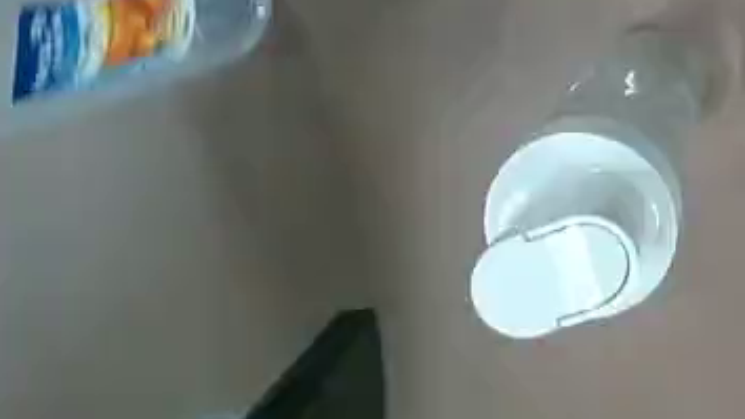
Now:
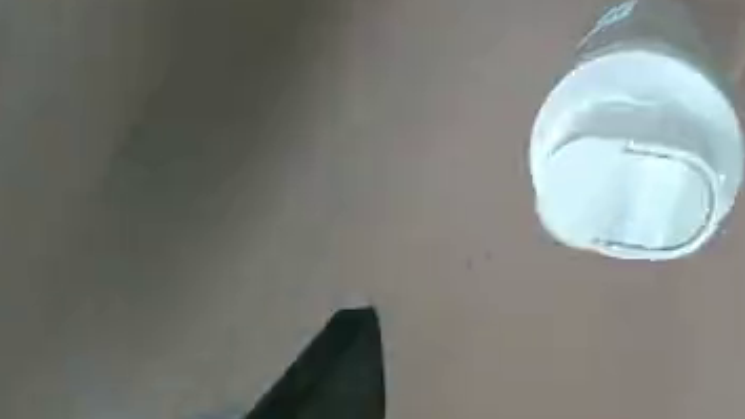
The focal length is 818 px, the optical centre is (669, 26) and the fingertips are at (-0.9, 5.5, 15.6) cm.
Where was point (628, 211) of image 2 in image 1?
[560, 286]
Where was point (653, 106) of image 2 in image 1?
[564, 182]
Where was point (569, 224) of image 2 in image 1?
[507, 321]
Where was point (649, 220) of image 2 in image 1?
[580, 286]
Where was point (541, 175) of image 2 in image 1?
[475, 289]
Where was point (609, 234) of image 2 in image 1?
[556, 313]
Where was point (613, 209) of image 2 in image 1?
[547, 291]
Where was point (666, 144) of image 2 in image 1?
[564, 217]
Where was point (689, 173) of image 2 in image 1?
[596, 233]
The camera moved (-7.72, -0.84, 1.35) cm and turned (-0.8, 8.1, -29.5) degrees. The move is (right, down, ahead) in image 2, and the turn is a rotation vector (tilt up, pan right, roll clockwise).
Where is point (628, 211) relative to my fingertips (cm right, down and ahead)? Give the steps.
Same point in image 1: (560, 286)
Lens distortion: small
With the camera's turn undone = (560, 286) rotated by (0.8, -8.1, 29.5) degrees = (328, 164)
Shift in x = 328 - 628 = -300 px
Pixels from centre = 328 - 669 = -341 px
Depth = (focal length * move right - pixels from centre * move ahead) / shift = (818 * (-7.72) - (-341) * 1.35) / (-300) = (-6314.96 - (-460.35)) / (-300) = -5854.61 / (-300) = 19.5 cm
Right of the camera = (x - centre x) * depth / focal length = (628 - 669) * 19.5 / 818 = -1.0 cm
Down from the camera = (y - centre y) * depth / focal length = (211 - 26) * 19.5 / 818 = 4.4 cm
Offset = (right, down, depth) - fingertips = (-1.0, 4.4, 19.5) - (-0.9, 5.5, 15.6) = (-0.1, -1.1, 3.9) cm
Between the fingers? no
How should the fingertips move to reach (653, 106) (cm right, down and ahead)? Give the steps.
Same point in image 1: (564, 182)
Lens distortion: small
With the camera's turn undone = (564, 182) rotated by (0.8, -8.1, 29.5) degrees = (386, 72)
Shift in x = 386 - 653 = -267 px
Pixels from centre = 386 - 669 = -283 px
Depth = (focal length * move right - pixels from centre * move ahead) / shift = (818 * (-7.72) - (-283) * 1.35) / (-267) = (-6314.96 - (-382.05)) / (-267) = -5932.91 / (-267) = 22.2 cm
Right of the camera = (x - centre x) * depth / focal length = (653 - 669) * 22.2 / 818 = -0.4 cm
Down from the camera = (y - centre y) * depth / focal length = (106 - 26) * 22.2 / 818 = 2.2 cm
Offset = (right, down, depth) - fingertips = (-0.4, 2.2, 22.2) - (-0.9, 5.5, 15.6) = (0.5, -3.3, 6.6) cm
Between the fingers? no
